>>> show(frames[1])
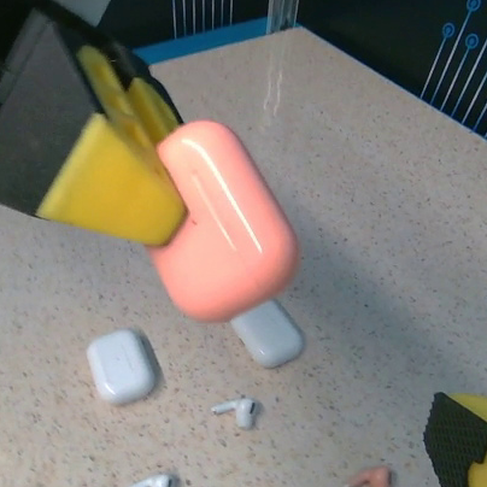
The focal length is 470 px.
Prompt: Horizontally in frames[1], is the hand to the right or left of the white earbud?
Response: right

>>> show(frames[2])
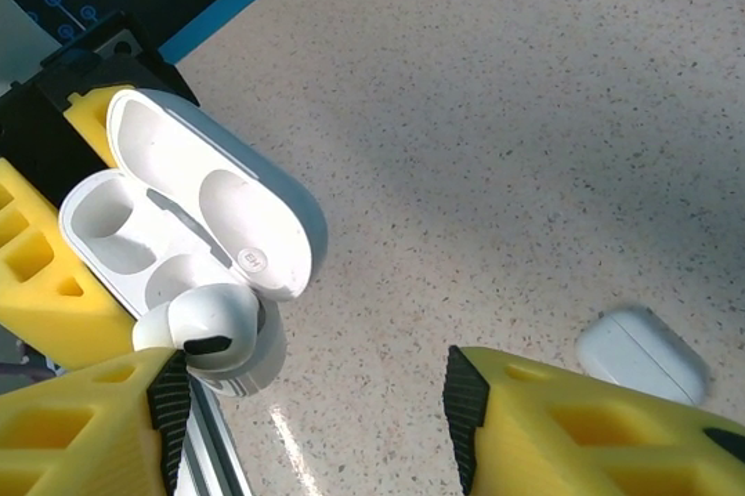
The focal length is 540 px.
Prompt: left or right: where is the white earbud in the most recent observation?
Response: left

